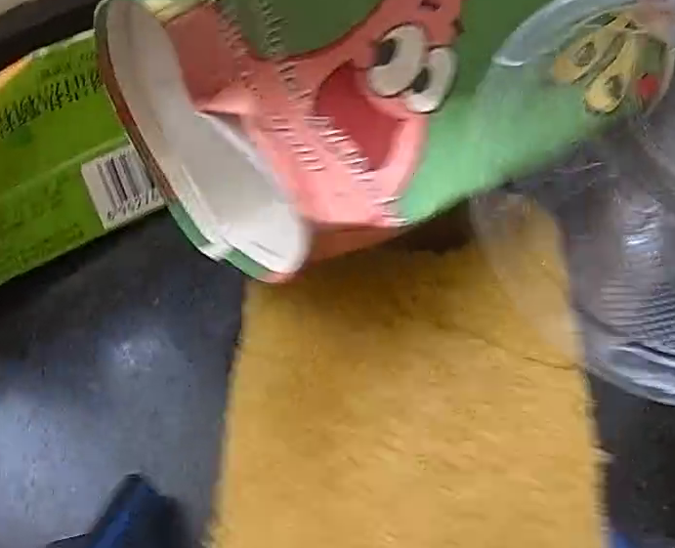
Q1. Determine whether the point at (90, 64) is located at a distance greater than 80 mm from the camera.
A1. yes

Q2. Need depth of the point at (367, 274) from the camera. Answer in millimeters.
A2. 105 mm

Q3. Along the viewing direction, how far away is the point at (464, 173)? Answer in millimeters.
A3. 92 mm

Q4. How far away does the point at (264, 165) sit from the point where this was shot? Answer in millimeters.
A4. 80 mm

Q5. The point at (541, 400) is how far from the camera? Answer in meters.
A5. 0.092 m

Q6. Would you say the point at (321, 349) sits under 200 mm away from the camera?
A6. yes

